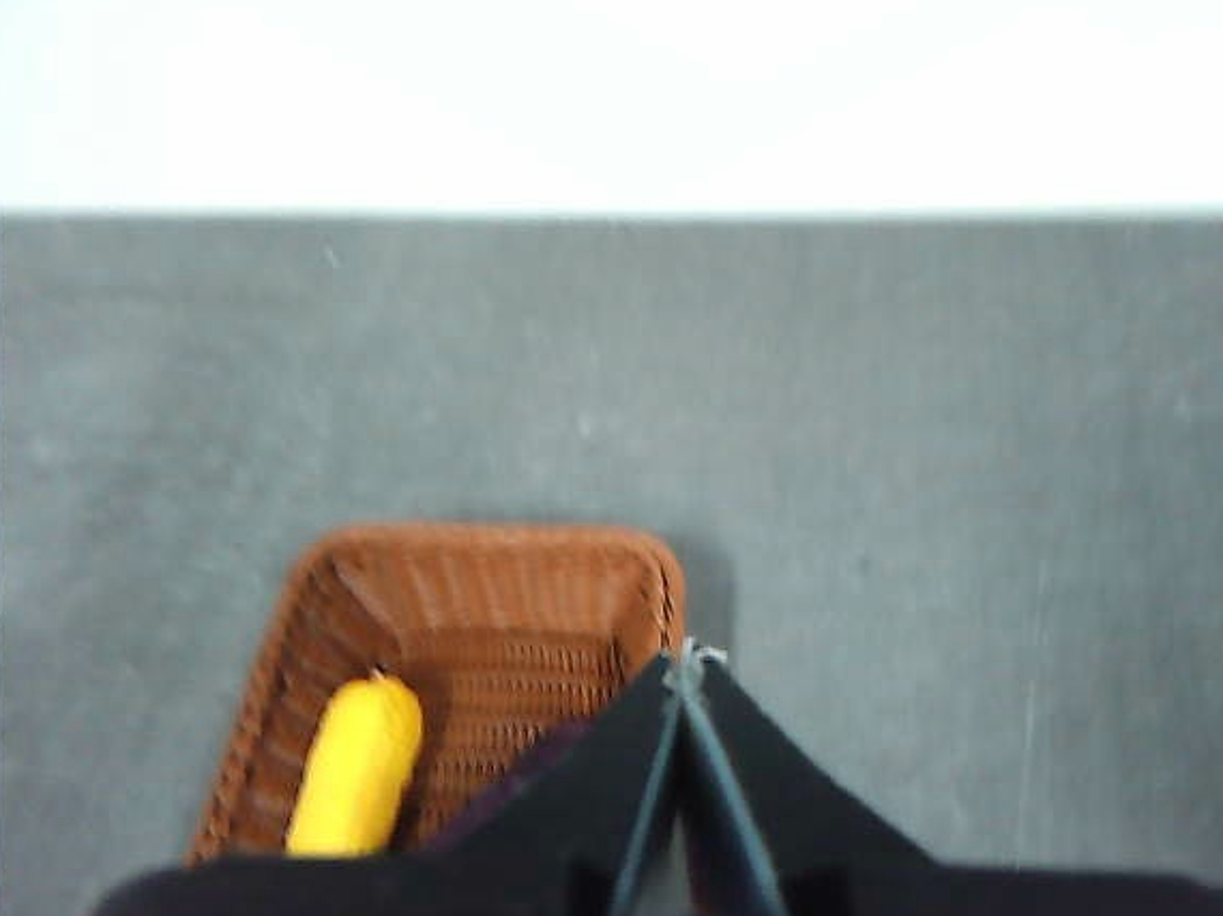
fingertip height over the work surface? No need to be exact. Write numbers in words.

thirty-four centimetres

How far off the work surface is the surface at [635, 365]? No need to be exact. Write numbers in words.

zero centimetres

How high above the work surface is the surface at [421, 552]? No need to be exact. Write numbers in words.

six centimetres

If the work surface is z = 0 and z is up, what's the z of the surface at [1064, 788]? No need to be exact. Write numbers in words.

zero centimetres

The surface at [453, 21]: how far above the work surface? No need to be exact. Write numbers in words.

fifteen centimetres

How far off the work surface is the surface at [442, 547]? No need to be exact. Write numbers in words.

six centimetres

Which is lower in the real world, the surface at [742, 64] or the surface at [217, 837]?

the surface at [217, 837]

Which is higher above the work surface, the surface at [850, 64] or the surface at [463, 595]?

the surface at [850, 64]

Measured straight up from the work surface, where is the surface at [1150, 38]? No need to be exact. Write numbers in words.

fourteen centimetres

